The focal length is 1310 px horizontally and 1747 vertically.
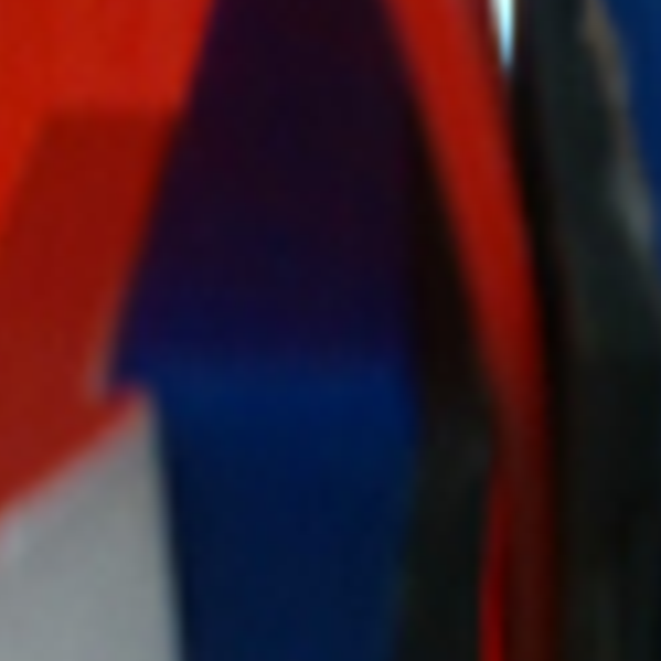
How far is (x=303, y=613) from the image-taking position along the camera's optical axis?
62 mm

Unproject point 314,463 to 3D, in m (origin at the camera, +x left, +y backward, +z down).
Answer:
(0.001, -0.060, 0.005)

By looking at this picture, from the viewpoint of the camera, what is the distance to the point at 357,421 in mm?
59

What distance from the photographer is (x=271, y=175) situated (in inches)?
2.83

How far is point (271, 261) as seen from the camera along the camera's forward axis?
0.216 feet

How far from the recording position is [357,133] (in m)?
0.076

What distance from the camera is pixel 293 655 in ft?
0.207

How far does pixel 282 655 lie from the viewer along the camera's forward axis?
0.063 meters

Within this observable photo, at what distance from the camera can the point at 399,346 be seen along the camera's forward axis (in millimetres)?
60

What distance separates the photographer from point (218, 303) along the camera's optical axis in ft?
0.207
